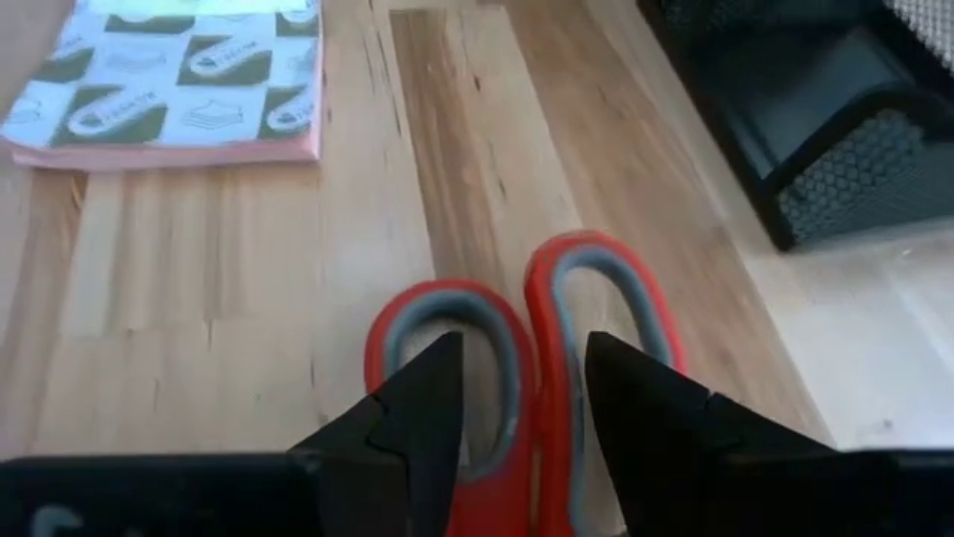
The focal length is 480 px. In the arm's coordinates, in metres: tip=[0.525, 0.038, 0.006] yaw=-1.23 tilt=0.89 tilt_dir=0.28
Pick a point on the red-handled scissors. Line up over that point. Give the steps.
Red-handled scissors: at (541, 422)
Spot straight below the gripper: (529, 357)
Gap right in the image ~ 0.002 m
Gap up in the image ~ -0.015 m
Image right, in the arm's axes = (cos(yaw), sin(yaw)) = (cos(-1.23), sin(-1.23)) = (0.334, -0.942)
Image up, in the arm's axes = (-sin(yaw), cos(yaw)) = (0.942, 0.334)
Move = gap right * image right + gap up * image up = 0.002 * (0.334, -0.942) + (-0.015) * (0.942, 0.334) = (-0.013, -0.007) m
Goal = tip + move = (0.525, 0.038) + (-0.013, -0.007) = (0.512, 0.031) m
Distance to move = sqrt((-0.013)**2 + (-0.007)**2) = 0.015 m
Already lined up (within 0.02 m)? 0.015 < 0.02, so yes
